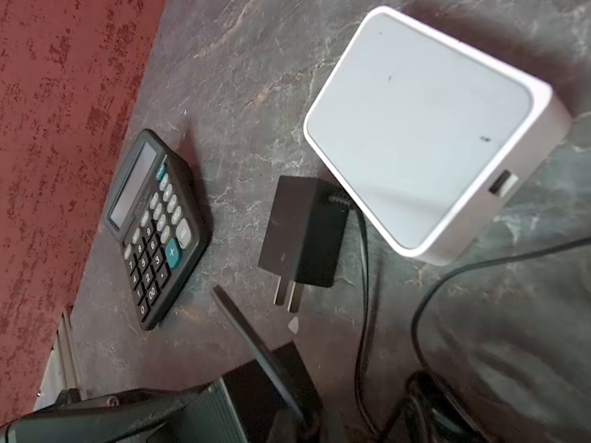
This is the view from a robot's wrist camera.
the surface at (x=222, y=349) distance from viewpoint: 26 centimeters.
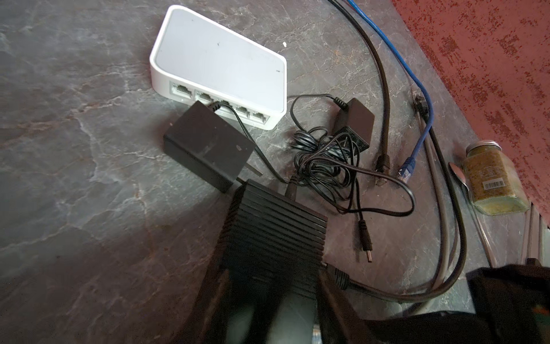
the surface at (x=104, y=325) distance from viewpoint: 9 centimeters.
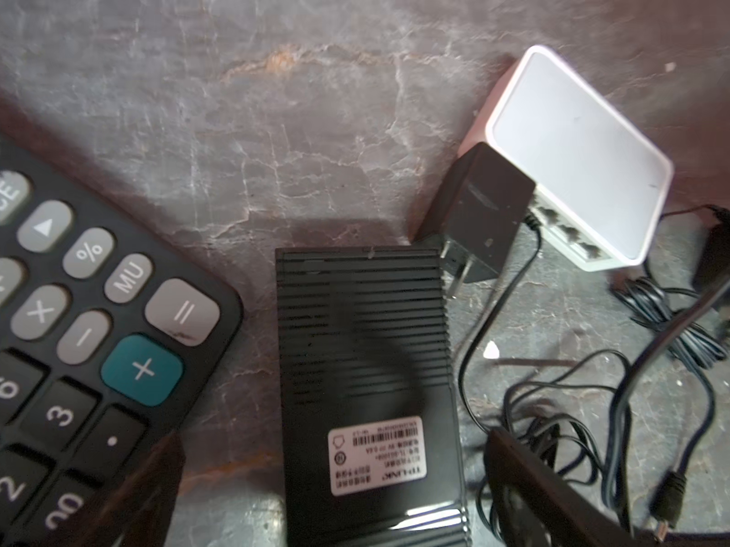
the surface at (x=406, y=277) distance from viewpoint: 12 centimeters.
